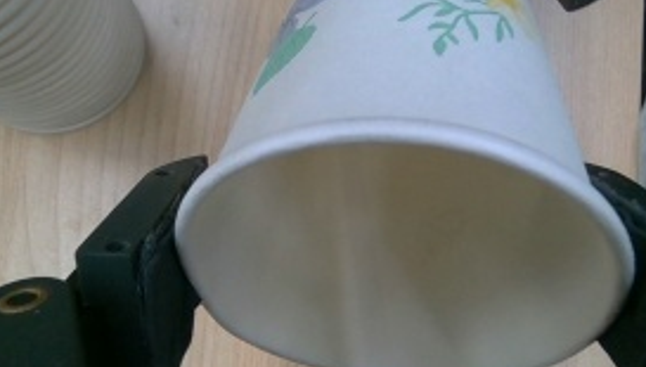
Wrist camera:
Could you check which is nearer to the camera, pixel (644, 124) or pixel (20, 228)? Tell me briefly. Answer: The closer one is pixel (20, 228).
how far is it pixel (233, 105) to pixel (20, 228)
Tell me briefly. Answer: I'd say 9.5 cm.
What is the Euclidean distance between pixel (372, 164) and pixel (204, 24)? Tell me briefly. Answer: Just about 12.8 cm.
